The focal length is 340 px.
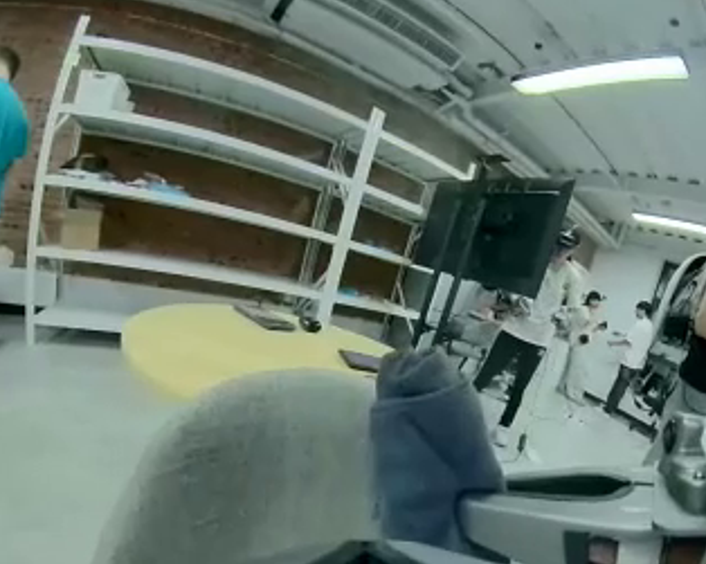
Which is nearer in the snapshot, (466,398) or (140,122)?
(466,398)

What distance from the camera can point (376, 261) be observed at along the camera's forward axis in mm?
3266

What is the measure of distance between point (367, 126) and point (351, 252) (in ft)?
3.652

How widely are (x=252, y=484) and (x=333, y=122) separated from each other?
2.619m

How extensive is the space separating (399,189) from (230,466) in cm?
326.1

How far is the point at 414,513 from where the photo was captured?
0.482ft

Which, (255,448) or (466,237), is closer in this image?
(255,448)

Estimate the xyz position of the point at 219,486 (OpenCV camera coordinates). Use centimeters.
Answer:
(-9.7, 14.0, 20.0)

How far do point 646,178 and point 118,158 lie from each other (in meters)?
4.895

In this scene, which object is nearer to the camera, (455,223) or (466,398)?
(466,398)

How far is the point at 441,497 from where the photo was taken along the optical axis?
0.150 metres

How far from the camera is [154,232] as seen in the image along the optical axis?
2442 millimetres

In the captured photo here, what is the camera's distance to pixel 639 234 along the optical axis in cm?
452.6

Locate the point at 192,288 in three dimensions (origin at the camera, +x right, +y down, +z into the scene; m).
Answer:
(-1.298, 0.014, 2.646)

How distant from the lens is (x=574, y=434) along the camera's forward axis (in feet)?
8.494

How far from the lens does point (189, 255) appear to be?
258.6 cm

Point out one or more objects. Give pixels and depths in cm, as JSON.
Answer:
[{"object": "cloth", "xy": [426, 448], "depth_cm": 15.2}]

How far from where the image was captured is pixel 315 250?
2.991 metres
